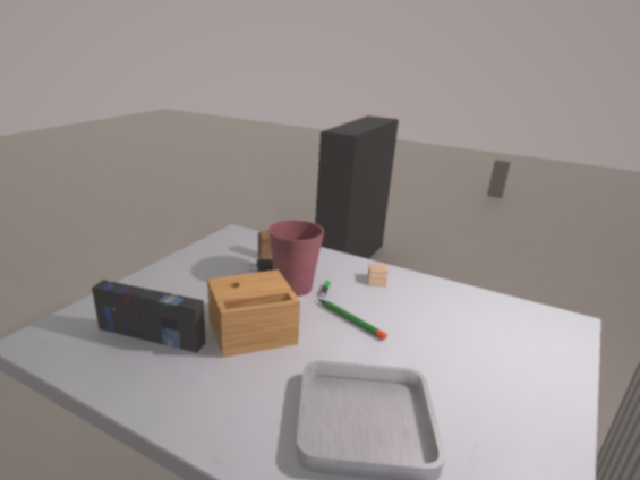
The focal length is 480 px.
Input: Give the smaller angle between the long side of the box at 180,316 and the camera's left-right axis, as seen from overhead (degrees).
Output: 15°.
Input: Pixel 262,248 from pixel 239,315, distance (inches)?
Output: 12.0 inches.
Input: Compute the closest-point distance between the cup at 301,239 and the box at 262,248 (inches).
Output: 3.3 inches.
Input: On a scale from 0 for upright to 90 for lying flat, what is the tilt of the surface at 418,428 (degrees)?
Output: 90°.
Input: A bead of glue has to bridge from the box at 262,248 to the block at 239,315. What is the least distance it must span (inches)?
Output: 7.2 inches.
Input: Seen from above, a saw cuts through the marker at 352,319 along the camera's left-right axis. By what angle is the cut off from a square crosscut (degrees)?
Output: 46°.
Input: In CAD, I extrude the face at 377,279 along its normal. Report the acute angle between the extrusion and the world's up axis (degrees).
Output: 90°.
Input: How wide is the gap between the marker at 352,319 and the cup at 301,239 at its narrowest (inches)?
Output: 1.1 inches.
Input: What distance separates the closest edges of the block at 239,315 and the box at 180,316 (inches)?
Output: 0.6 inches.
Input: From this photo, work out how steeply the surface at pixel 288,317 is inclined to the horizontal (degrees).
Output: 90°.
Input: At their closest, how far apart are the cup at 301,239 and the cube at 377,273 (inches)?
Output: 3.8 inches.
